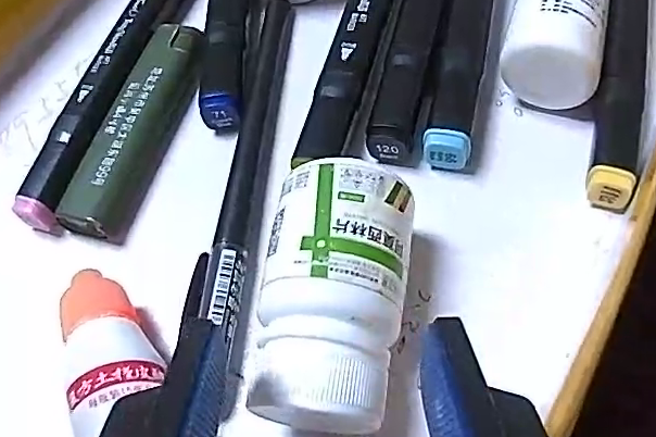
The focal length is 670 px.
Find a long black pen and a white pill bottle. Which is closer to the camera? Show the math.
Long black pen: pixel (251, 133), depth ≈ 19.6 cm
White pill bottle: pixel (335, 307), depth ≈ 13.6 cm
Compare the depths: 13.6 < 19.6
Answer: white pill bottle
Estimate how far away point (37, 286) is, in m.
0.19
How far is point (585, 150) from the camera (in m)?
0.18
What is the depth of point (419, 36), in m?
0.20
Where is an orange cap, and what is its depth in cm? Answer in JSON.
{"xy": [97, 300], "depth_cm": 16.1}
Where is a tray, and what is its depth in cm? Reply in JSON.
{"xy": [542, 251], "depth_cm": 16.6}
